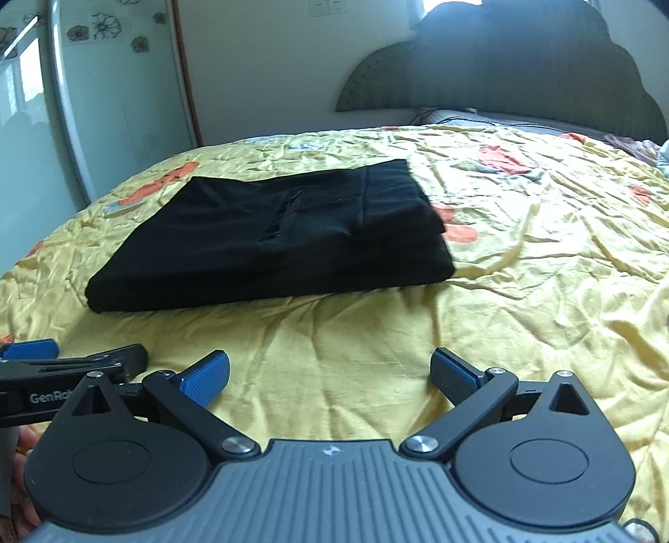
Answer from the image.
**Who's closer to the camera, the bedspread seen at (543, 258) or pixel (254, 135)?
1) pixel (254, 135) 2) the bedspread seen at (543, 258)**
2)

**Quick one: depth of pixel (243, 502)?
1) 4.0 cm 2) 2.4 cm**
1)

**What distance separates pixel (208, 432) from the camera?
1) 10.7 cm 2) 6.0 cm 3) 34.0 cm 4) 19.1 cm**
2)

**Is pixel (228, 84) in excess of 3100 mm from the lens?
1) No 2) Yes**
1)

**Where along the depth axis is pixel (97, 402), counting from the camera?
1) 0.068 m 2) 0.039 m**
1)

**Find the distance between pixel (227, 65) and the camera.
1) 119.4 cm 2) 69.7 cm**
1)

